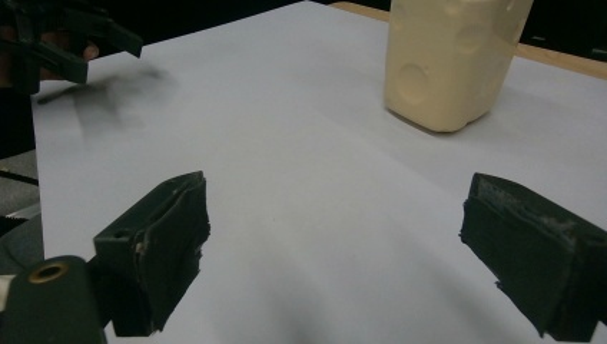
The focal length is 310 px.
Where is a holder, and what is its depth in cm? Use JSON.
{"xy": [450, 59], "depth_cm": 22.2}
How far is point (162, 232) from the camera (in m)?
0.067
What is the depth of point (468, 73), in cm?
22.8
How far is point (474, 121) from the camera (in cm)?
28.2
